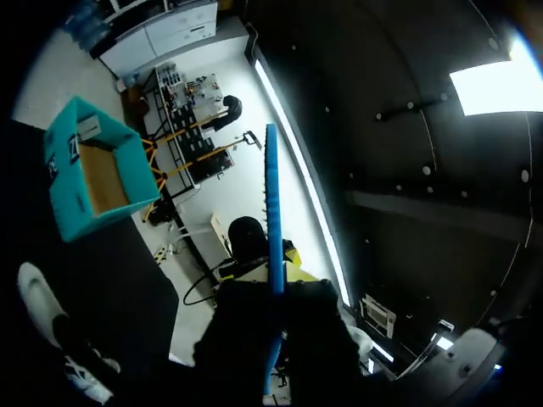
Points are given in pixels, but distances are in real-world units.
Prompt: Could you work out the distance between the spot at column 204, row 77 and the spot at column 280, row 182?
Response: 2.65 m

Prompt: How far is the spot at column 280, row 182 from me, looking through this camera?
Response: 3.33 m

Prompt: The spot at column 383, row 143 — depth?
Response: 2.34 m

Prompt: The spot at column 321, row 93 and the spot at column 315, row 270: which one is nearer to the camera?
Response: the spot at column 321, row 93

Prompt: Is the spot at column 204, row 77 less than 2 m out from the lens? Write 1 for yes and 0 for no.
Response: 0

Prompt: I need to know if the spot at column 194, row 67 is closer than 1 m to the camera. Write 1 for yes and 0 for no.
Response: 0

